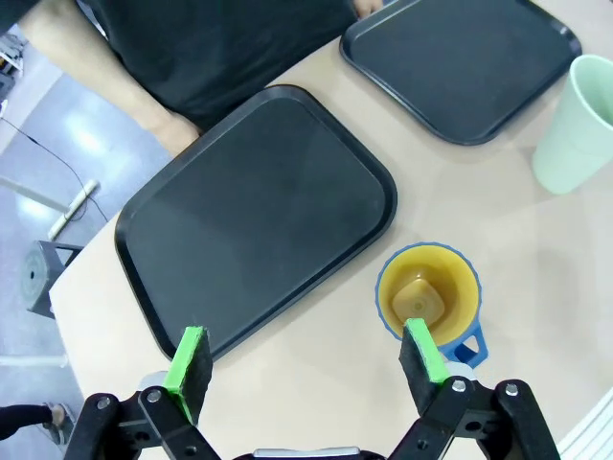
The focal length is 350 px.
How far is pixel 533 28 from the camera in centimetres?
39.0

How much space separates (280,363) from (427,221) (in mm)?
227

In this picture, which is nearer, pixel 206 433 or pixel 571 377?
pixel 571 377

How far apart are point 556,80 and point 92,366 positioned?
0.791 meters

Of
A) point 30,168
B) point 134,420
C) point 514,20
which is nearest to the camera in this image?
point 134,420

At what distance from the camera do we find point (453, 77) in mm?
402

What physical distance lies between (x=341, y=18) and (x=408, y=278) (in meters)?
0.414

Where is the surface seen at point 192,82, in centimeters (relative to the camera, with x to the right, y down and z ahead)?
(-16.9, -23.1, 46.8)

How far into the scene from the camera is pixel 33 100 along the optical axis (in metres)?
2.201

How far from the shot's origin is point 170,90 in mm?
480

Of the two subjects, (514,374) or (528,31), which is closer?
(514,374)

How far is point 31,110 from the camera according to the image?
2254mm

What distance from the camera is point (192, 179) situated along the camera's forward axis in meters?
0.460

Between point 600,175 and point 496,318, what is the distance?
0.778 feet

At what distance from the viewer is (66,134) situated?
197.2 cm

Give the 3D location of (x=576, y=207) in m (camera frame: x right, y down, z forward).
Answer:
(0.323, -0.034, 0.323)

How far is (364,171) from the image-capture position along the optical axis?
1.310 feet

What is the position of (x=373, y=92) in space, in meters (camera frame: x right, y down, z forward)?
(0.090, -0.191, 0.429)

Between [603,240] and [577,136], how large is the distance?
0.162m

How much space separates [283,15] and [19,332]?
7.991 ft

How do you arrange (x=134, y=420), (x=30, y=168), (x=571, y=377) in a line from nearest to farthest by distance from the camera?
(x=134, y=420) < (x=571, y=377) < (x=30, y=168)

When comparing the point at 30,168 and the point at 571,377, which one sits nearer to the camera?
the point at 571,377

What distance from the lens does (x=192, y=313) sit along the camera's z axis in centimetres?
40.7
